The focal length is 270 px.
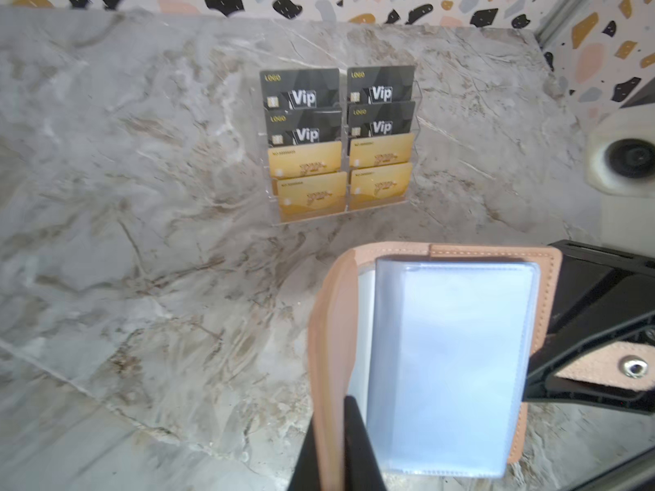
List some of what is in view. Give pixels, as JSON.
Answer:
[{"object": "clear stand", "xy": [312, 217]}]

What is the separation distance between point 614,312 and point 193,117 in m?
0.445

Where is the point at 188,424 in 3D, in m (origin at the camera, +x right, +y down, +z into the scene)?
(-0.136, 0.165, 0.270)

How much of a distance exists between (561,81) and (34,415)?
3.261ft

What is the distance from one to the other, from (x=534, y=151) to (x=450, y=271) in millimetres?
509

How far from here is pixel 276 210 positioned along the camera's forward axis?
0.356 m

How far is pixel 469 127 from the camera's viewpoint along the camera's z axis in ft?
1.537

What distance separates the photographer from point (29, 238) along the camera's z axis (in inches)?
11.74

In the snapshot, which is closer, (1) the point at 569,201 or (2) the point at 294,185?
(2) the point at 294,185

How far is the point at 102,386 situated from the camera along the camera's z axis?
0.268 m

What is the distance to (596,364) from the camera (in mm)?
124

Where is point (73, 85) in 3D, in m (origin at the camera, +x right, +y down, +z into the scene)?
(-0.317, -0.187, 0.363)

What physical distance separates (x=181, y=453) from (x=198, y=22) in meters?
0.531

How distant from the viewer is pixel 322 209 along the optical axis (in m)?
0.357

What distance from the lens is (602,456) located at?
33.1 cm

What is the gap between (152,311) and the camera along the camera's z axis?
0.296 meters

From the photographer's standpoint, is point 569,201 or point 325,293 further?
point 569,201

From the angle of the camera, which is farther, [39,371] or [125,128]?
[125,128]
